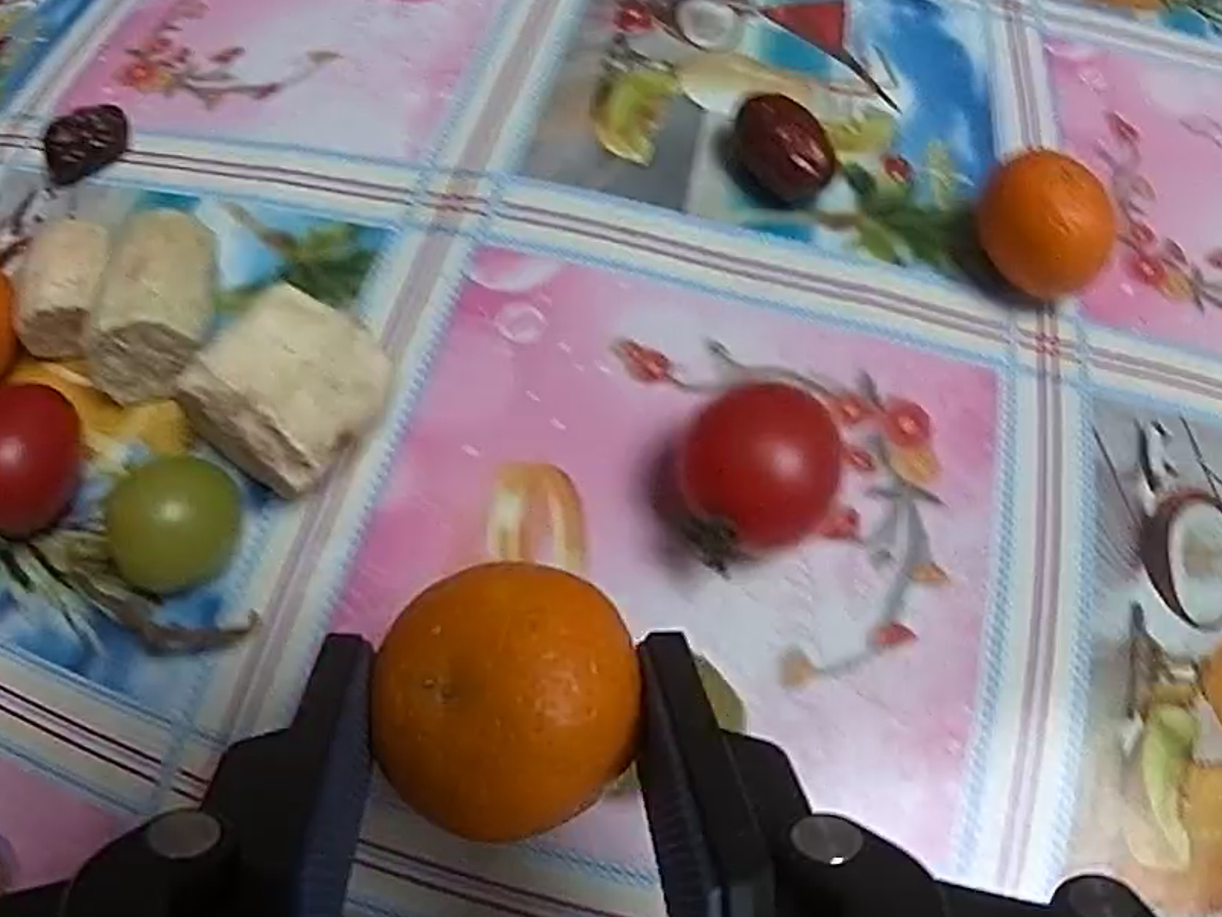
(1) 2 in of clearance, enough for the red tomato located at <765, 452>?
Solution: Yes.
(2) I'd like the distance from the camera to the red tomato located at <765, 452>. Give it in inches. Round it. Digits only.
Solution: 6
